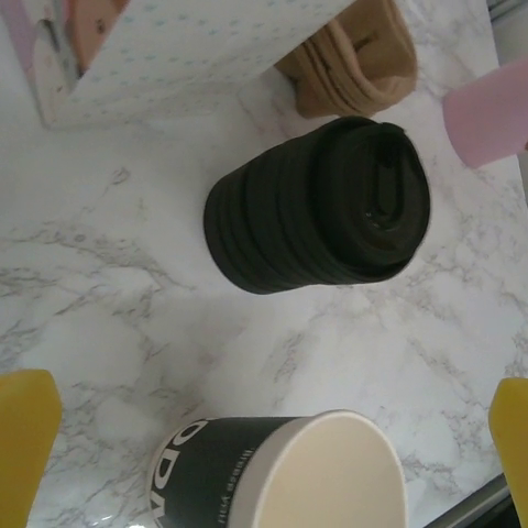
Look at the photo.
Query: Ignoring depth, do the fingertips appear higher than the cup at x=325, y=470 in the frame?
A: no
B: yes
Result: B: yes
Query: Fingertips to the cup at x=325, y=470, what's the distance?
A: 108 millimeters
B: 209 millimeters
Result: A: 108 millimeters
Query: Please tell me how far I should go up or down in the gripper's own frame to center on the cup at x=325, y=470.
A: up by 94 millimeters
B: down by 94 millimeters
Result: B: down by 94 millimeters
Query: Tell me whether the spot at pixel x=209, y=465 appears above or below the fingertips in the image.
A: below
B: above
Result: A: below
